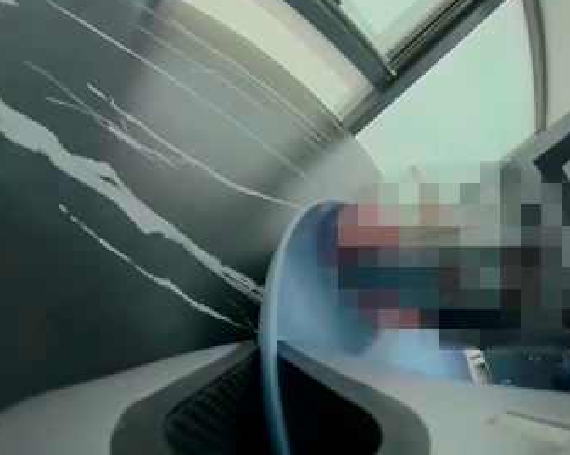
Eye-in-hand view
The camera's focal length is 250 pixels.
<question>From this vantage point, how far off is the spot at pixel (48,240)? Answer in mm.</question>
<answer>about 75 mm</answer>
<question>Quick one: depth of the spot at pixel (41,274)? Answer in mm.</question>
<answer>about 68 mm</answer>
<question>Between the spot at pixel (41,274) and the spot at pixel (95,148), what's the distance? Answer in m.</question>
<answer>about 0.073 m</answer>
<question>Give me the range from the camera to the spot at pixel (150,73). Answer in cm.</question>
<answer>about 17.6 cm</answer>
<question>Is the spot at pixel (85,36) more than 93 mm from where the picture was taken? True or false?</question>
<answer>true</answer>
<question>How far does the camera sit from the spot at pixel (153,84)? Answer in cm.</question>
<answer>about 17.2 cm</answer>
